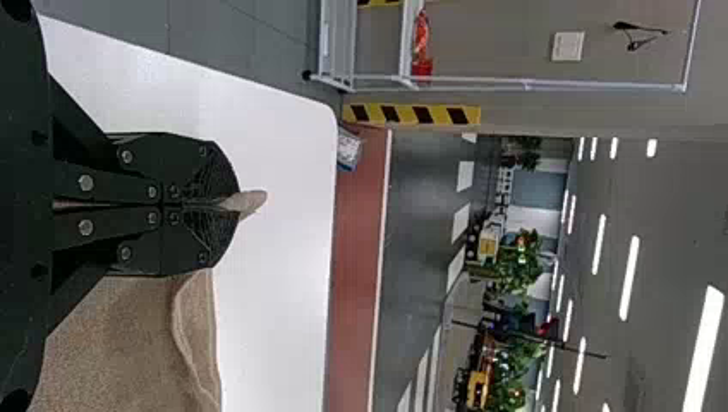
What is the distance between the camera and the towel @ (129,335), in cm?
25.1cm
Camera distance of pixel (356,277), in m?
2.838m
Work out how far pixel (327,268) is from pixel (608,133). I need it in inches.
82.0in
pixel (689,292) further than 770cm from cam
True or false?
false
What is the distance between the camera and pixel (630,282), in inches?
211.1in
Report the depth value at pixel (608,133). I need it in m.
1.999m
